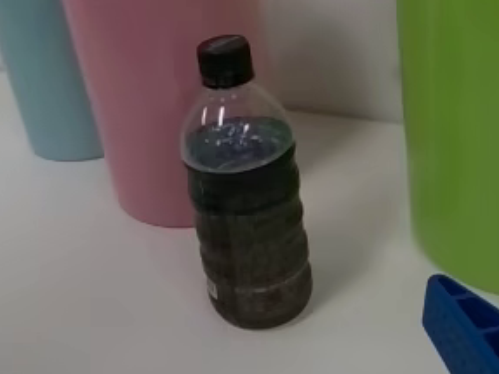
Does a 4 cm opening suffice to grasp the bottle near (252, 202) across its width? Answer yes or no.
no
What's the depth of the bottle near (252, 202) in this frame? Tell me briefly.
Maybe 39 cm.
